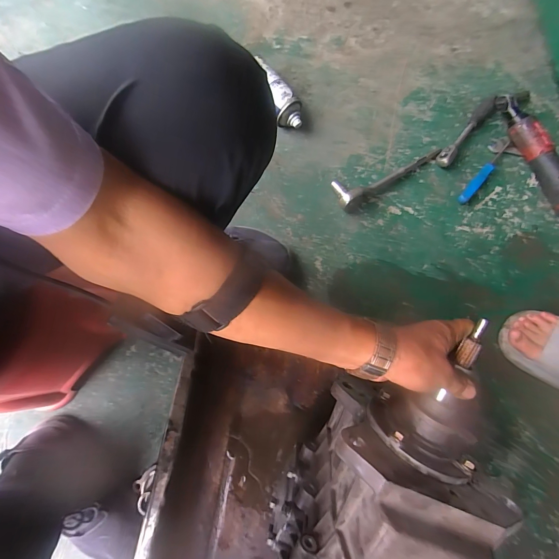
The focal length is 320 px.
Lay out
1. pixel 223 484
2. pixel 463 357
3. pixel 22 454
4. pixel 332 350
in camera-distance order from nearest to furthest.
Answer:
1. pixel 332 350
2. pixel 463 357
3. pixel 22 454
4. pixel 223 484

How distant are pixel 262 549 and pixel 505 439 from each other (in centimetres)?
44.7

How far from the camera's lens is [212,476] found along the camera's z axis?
551mm

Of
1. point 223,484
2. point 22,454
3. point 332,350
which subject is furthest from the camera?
point 223,484

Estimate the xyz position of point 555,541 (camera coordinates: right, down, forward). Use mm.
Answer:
(450, 427, 530)

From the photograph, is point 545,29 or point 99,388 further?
point 545,29

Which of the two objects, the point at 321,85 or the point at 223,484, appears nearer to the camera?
the point at 223,484

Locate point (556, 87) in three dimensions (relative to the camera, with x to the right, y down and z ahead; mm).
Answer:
(572, -396, 671)

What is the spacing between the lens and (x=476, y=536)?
27.5 cm

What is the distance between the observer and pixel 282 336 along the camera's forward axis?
248mm

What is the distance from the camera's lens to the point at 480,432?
554mm

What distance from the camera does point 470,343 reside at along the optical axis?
12.45 inches

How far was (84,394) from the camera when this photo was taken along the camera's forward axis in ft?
1.884

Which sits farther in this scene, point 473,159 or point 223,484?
point 473,159

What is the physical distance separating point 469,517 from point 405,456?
2.43 inches

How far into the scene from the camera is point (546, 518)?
0.537m

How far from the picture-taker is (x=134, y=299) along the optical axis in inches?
9.25

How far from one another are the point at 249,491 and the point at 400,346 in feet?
1.413

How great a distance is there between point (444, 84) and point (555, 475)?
2.486 feet

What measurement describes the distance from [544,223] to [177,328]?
2.354 ft

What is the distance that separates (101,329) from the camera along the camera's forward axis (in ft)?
1.685

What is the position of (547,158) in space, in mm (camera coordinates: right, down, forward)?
(496, -225, 603)

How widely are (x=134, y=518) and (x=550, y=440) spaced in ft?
2.302
